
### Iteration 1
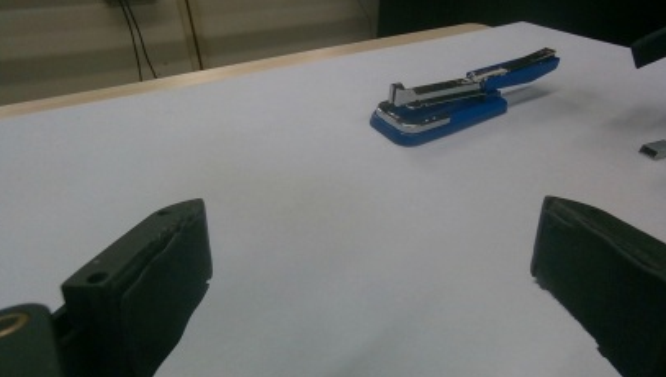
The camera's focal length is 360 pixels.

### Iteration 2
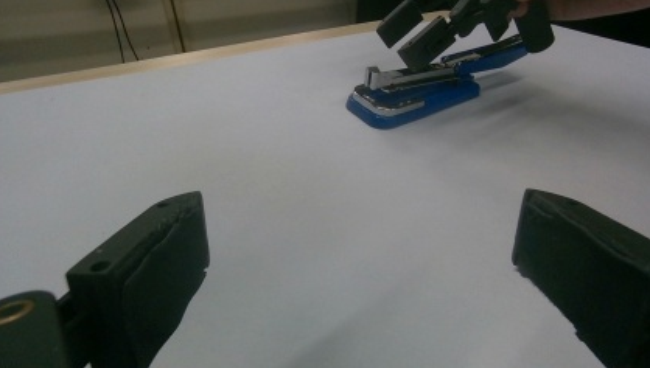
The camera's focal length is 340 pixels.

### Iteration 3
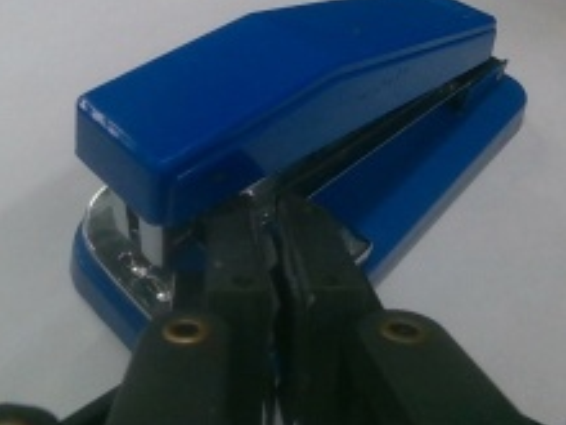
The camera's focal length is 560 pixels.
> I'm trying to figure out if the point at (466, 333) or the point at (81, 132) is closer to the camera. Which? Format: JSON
{"value": "point at (81, 132)"}
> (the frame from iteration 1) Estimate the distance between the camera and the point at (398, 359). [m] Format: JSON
{"value_m": 0.156}
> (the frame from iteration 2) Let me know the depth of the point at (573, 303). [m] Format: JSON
{"value_m": 0.074}
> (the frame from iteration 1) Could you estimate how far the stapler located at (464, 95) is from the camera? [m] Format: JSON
{"value_m": 0.317}
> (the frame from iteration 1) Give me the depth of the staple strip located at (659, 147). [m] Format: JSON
{"value_m": 0.281}
